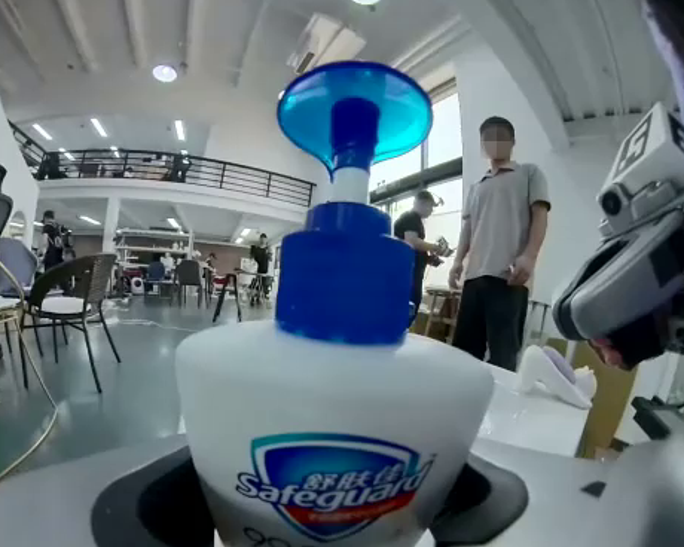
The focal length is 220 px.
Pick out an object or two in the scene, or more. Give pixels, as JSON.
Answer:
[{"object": "soap bottle", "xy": [335, 442]}]

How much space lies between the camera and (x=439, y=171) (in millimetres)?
3376

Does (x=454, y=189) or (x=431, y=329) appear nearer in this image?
(x=431, y=329)

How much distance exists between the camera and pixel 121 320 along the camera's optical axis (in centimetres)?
187.2

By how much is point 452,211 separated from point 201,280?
13.583ft

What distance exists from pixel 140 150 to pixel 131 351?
6094 millimetres

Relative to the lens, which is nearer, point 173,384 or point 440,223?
point 173,384

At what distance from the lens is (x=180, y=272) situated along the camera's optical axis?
3260 millimetres

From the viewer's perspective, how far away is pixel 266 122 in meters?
5.577

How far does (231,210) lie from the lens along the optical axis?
5375mm

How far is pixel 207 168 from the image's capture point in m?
5.201

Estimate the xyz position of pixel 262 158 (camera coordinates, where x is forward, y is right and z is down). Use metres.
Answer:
(5.719, -2.058, -3.190)

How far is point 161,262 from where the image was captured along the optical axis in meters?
4.401

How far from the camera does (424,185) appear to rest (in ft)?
12.046

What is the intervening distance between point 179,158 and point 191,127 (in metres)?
1.236

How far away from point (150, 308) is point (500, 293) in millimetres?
4117

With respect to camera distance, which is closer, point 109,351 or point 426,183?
point 109,351

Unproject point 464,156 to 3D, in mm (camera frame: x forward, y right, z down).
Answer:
(2774, 1623, -1587)
